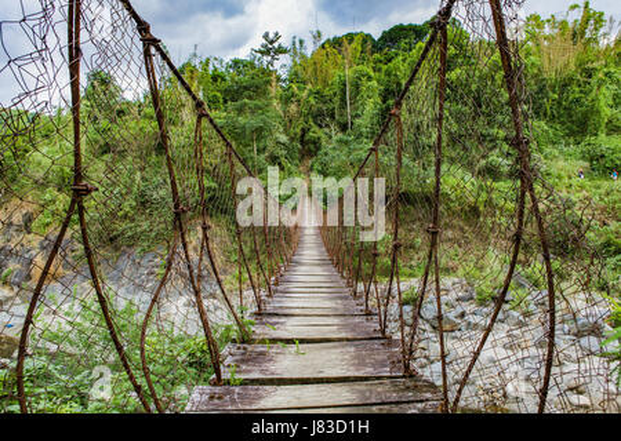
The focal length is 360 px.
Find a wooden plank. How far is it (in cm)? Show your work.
Location: (311, 394)
Endpoints: (189, 400), (438, 392)
Apparent span = √((438 - 189)² + (400 - 392)²) = 249 px
Actual span ≈ 97.0 cm
Distance from the camera = focal length · actual span / apparent span = 360 · 97.0 / 249 = 140.2 cm
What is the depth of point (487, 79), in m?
1.11
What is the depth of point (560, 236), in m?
1.00
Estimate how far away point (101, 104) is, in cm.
107.8
